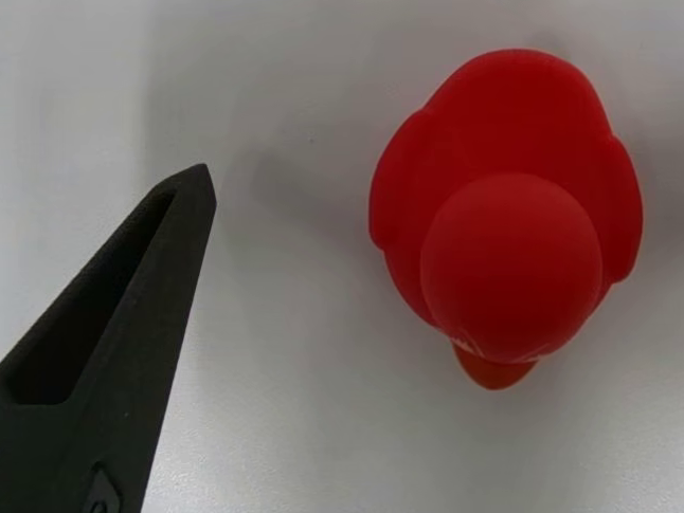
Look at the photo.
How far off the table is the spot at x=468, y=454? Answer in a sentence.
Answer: It's 0 centimetres up.
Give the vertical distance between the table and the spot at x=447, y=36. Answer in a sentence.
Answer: Its height is 0 centimetres.
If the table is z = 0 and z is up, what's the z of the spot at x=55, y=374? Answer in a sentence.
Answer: It's 6 centimetres up.
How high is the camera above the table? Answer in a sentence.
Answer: The camera is at 14 centimetres.
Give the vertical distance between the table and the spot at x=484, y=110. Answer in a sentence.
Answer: It's 2 centimetres up.
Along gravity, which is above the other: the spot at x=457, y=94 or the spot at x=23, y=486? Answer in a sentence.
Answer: The spot at x=23, y=486 is higher.
